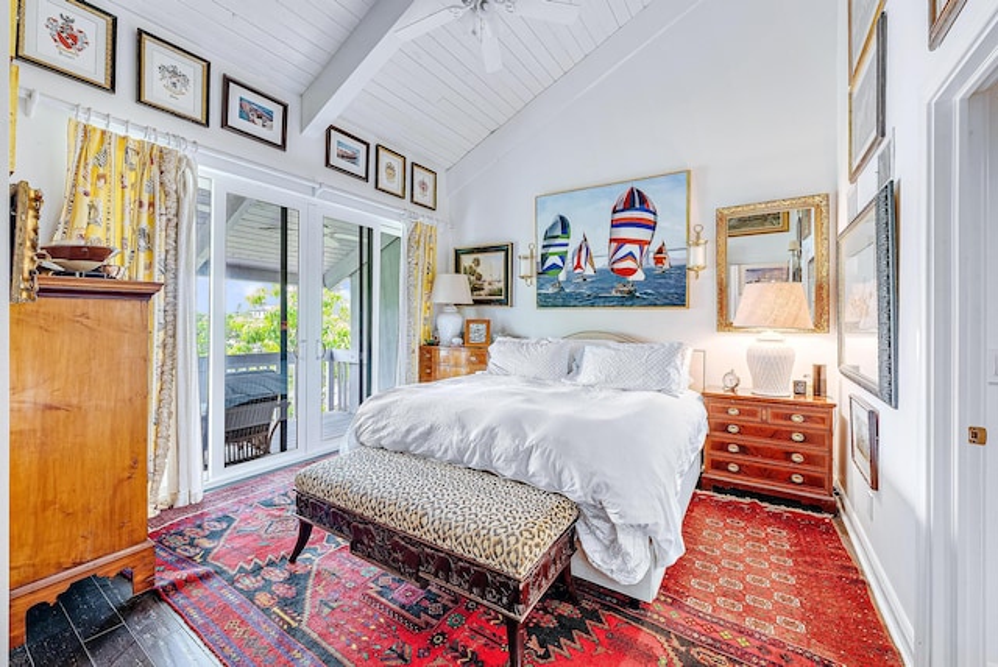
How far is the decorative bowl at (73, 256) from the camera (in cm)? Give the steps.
Endpoints: (40, 249), (116, 252)
Real span ≈ 31.5 cm
Apparent span = √((116 - 40)² + (252 - 249)²) = 76 px
Focal length ≈ 430 px
Depth = focal length · real span / apparent span = 430 · 31.5 / 76 = 178.2 cm
